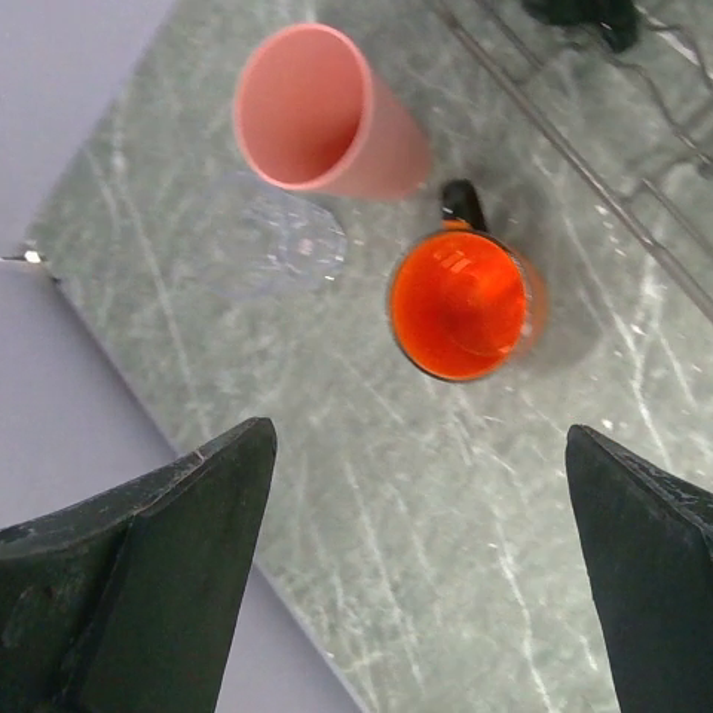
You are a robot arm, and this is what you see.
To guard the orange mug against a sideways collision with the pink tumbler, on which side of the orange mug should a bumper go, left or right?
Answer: left
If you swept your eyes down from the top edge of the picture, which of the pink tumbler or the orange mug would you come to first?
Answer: the pink tumbler
